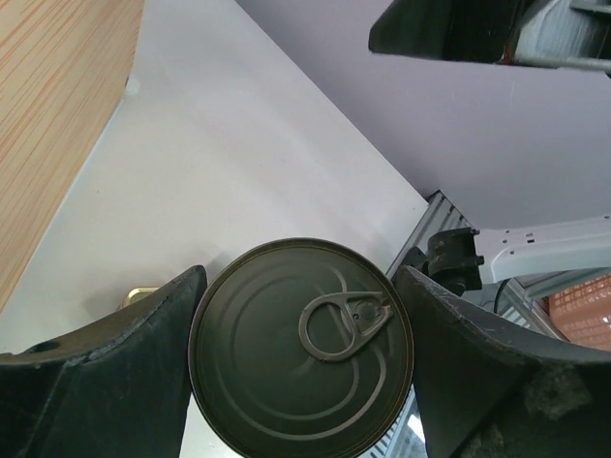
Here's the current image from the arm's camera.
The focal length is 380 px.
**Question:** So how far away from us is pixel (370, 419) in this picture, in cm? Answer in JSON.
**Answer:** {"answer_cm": 11.0}

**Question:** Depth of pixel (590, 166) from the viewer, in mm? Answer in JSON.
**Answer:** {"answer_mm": 662}

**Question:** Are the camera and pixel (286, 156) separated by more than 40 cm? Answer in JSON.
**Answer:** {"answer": true}

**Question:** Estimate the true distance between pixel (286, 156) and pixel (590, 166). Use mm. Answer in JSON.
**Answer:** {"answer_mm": 541}

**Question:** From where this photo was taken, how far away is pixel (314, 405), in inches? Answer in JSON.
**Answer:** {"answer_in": 4.4}

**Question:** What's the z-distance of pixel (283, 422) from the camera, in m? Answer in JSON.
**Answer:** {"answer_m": 0.110}

